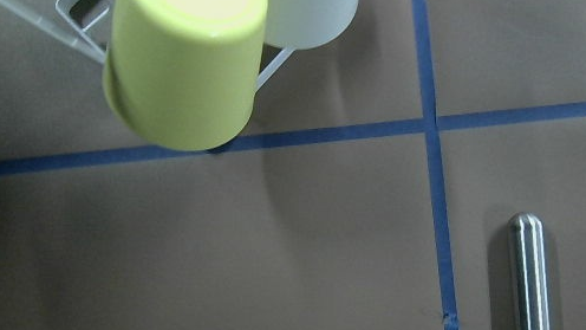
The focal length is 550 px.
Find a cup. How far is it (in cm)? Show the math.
Location: (181, 68)
Opposite edges: (112, 37), (259, 62)
Apparent span = sqrt((259 - 112)^2 + (62 - 37)^2) = 149 px
Actual span: about 6.3 cm
Distance = focal length * actual span / apparent span = 550 * 6.3 / 149 = 23.3 cm
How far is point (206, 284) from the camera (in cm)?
37.4
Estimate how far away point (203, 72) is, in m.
0.238
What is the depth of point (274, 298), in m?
0.375
